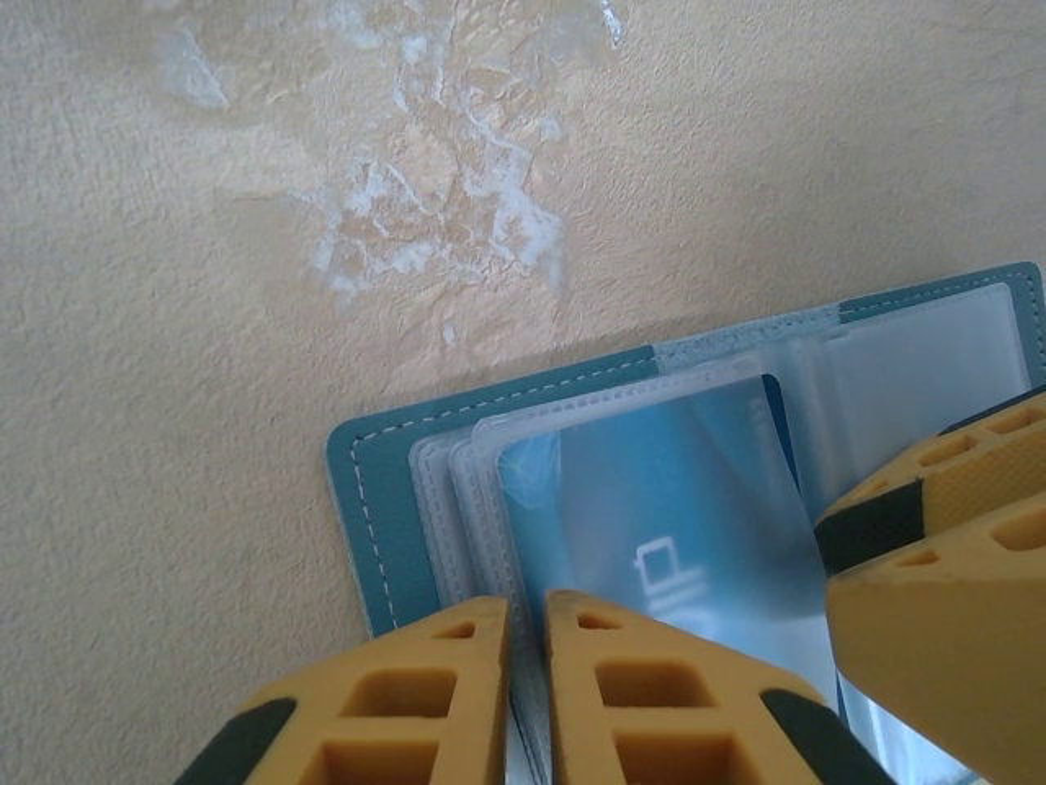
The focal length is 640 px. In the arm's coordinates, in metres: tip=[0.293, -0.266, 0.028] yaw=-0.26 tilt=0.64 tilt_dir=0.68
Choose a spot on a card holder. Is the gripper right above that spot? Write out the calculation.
Card holder: at (368, 491)
Going straight down, the gripper lands at: (518, 618)
Offset right in the image ≈ -0.022 m
Offset up in the image ≈ 0.019 m
Image right, in the arm's axes = (cos(yaw), sin(yaw)) = (cos(-0.26), sin(-0.26)) = (0.966, -0.257)
Image up, in the arm's axes = (-sin(yaw), cos(yaw)) = (0.257, 0.966)
Move = offset right × image right + offset up × image up = -0.022 × (0.966, -0.257) + 0.019 × (0.257, 0.966) = (-0.016, 0.024) m
Target = tip + move = (0.293, -0.266) + (-0.016, 0.024) = (0.277, -0.242) m
Distance to move = √((-0.016)² + 0.024²) = 0.029 m
Lined up (within 0.02 m)? 0.029 ≥ 0.02, so no
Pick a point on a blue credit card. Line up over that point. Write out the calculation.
Blue credit card: at (654, 491)
Going straight down, the gripper lands at: (518, 618)
Offset right in the image ≈ 0.024 m
Offset up in the image ≈ 0.018 m
Image right, in the arm's axes = (cos(yaw), sin(yaw)) = (cos(-0.26), sin(-0.26)) = (0.966, -0.257)
Image up, in the arm's axes = (-sin(yaw), cos(yaw)) = (0.257, 0.966)
Move = offset right × image right + offset up × image up = 0.024 × (0.966, -0.257) + 0.018 × (0.257, 0.966) = (0.028, 0.011) m
Target = tip + move = (0.293, -0.266) + (0.028, 0.011) = (0.321, -0.255) m
Distance to move = √(0.028² + 0.011²) = 0.030 m
Lined up before moving (within 0.02 m)? 0.030 ≥ 0.02, so no
